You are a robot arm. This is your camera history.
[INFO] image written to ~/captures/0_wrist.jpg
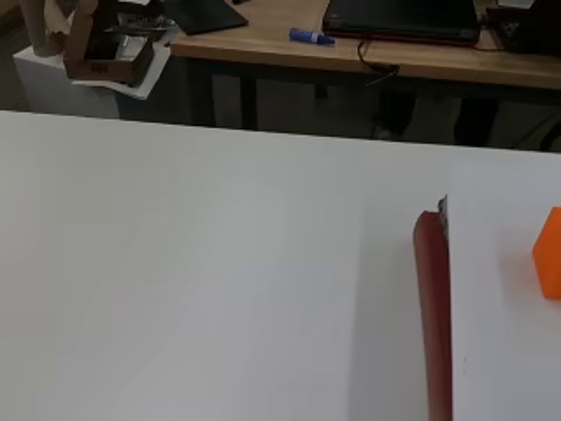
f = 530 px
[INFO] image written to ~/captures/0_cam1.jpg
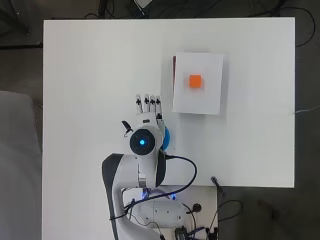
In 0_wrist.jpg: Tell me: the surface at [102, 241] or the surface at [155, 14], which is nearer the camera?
The surface at [102, 241].

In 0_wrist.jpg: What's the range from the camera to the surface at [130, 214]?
About 629 mm.

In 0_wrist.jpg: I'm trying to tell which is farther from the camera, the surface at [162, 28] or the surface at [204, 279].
The surface at [162, 28].

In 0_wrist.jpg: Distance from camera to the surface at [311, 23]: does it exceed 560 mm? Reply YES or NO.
YES.

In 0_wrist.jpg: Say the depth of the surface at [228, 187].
About 670 mm.

